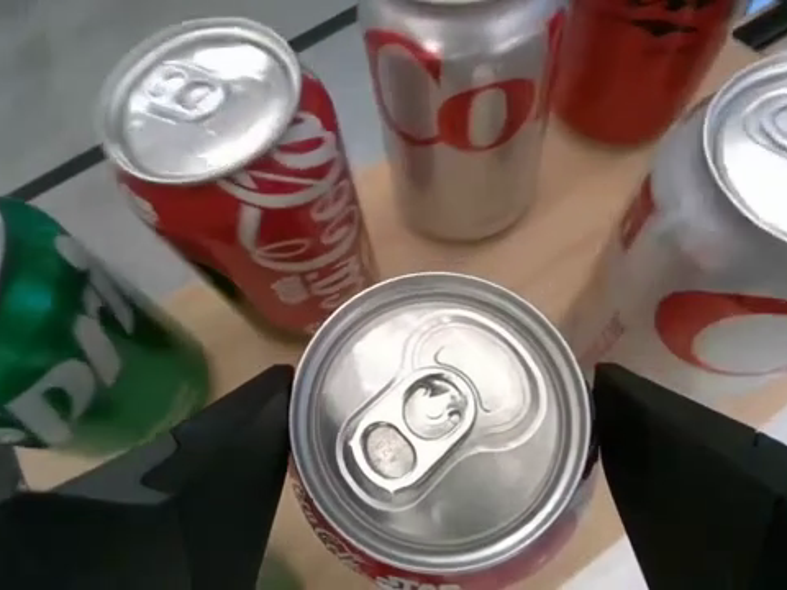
(1) Would a coin placed midway between the red Coca-Cola can at pixel (x=440, y=417) and the white-and-red can at pixel (x=776, y=215) be on the left of the white-and-red can at pixel (x=776, y=215) in the photo? Return JSON.
Solution: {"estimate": "yes"}
(2) If you tore the picture into two strips with a vertical tear separating the red Coca-Cola can at pixel (x=440, y=417) from the white-and-red can at pixel (x=776, y=215), which strip would the white-and-red can at pixel (x=776, y=215) be on, the left or right strip? Return JSON.
Solution: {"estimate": "right"}
(3) Should the photographer's focus distance for the white-and-red can at pixel (x=776, y=215) be set farther or nearer compared with that for the silver Diet Coke can at pixel (x=464, y=115)? Return JSON.
Solution: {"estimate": "nearer"}
(4) After a vertical flip of this frame, where would the green Sprite can at pixel (x=23, y=361) appear: left or right? Return JSON.
Solution: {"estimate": "left"}
(5) If the picture loses rows of pixels from its bottom, does the silver Diet Coke can at pixel (x=464, y=115) outlast the white-and-red can at pixel (x=776, y=215)? Return JSON.
Solution: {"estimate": "yes"}
(6) If the camera were pointing due south, would the green Sprite can at pixel (x=23, y=361) be west or east of the silver Diet Coke can at pixel (x=464, y=115)? Return JSON.
Solution: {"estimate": "east"}
